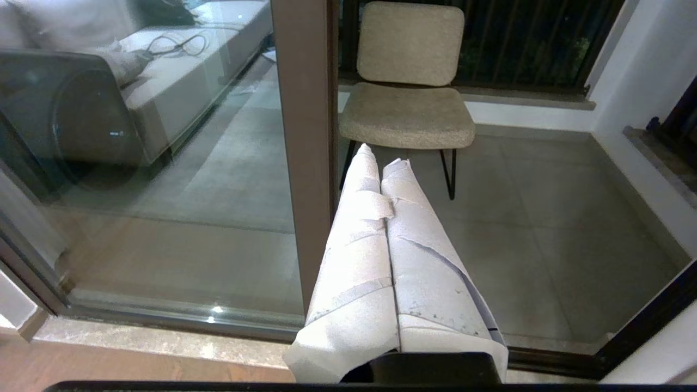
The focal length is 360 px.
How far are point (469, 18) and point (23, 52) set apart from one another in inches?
85.06

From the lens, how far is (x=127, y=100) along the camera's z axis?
0.586 metres

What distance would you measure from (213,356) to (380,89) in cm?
149.9

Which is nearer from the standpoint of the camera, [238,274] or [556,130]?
[238,274]

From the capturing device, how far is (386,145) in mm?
1643

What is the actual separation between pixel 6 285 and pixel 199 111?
1.018 meters

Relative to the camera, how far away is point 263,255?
84.6cm

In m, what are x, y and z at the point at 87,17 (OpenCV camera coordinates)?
(-0.374, -0.262, 0.493)

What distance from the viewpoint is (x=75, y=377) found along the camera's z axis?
103.2 cm

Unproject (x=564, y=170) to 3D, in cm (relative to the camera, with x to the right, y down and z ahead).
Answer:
(122.7, -18.1, 200.2)

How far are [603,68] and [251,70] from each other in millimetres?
2473

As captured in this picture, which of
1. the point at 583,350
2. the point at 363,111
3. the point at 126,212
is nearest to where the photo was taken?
the point at 126,212

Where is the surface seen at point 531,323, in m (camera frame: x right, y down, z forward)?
(0.678, 0.455, 1.313)

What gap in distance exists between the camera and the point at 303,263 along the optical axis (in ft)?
2.661

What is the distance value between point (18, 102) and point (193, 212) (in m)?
0.350

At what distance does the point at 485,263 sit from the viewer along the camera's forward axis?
152.4 centimetres

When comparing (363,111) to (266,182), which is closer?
(266,182)

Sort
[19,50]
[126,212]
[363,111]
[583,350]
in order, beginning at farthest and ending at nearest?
[363,111] → [583,350] → [126,212] → [19,50]

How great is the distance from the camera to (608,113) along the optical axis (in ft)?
7.151

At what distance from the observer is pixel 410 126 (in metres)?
1.639

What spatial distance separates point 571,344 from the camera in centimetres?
125.0

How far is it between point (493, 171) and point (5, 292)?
83.62 inches

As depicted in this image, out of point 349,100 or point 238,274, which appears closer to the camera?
point 238,274
